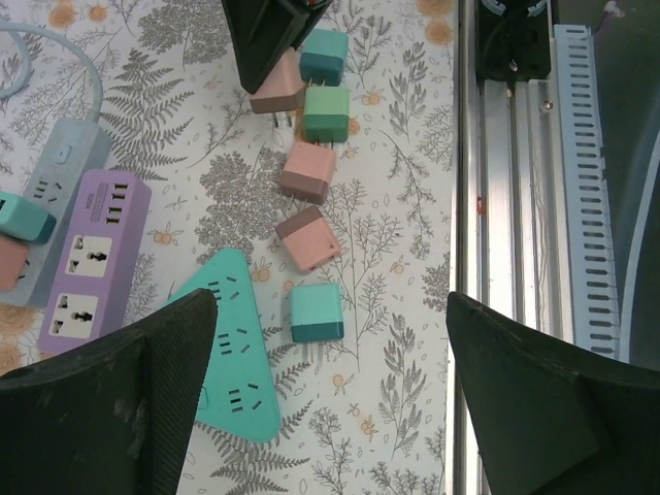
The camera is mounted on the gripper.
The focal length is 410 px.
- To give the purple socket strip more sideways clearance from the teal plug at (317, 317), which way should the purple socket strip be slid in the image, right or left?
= left
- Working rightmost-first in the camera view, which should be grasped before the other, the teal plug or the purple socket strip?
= the teal plug
